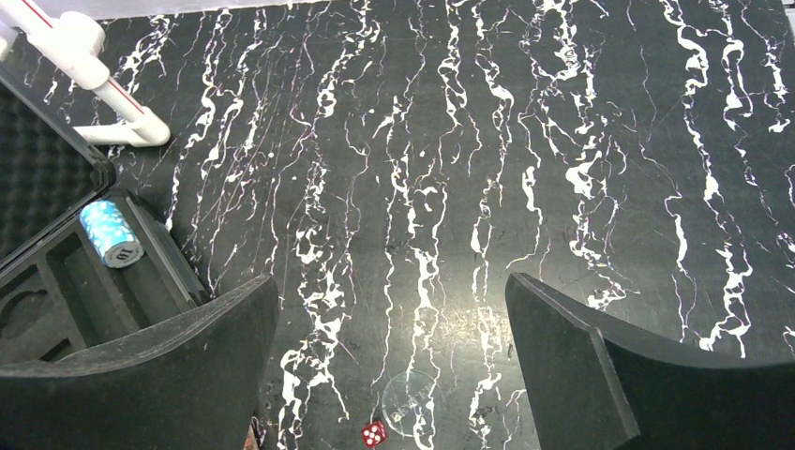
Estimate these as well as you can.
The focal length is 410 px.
Distance from the jaw tips to the red die along the approach axis?
15 mm
How far forward along the gripper's axis does the black case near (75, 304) sit relative to the gripper's fingertips?
136 mm
Tell me whether the black case sits left of the fingers. Return a boolean.
true
Determine the left-right offset of the red die from the fingertips.
left: 20 mm
